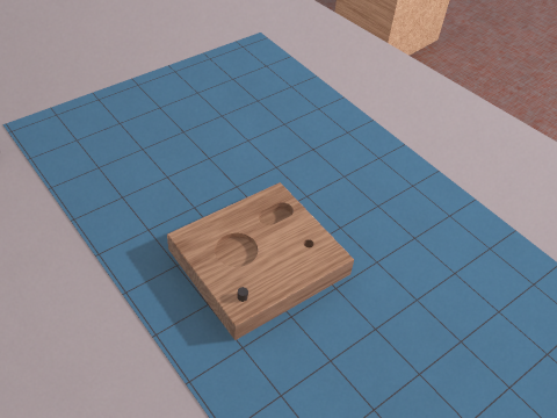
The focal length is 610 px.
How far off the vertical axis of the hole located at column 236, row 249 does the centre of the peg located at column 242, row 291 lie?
Approximately 3.8 cm.
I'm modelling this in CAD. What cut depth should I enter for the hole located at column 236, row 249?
Approximately 0.5 cm.
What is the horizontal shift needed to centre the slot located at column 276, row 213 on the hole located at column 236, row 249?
Approximately 4.3 cm.
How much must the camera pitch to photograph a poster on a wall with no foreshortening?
Approximately 47 deg.
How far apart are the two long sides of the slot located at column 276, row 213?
Approximately 1.5 cm.
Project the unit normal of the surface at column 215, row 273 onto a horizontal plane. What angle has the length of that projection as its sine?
Approximately 0 deg.
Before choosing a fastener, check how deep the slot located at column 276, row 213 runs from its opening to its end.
Approximately 0.7 cm.
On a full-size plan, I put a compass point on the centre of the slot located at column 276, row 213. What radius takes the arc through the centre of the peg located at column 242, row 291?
Approximately 7.4 cm.
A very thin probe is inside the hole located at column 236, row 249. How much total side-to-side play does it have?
Approximately 2.9 cm.
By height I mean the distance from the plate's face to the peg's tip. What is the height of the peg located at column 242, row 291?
Approximately 0.6 cm.
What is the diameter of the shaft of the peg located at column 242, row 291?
Approximately 0.7 cm.
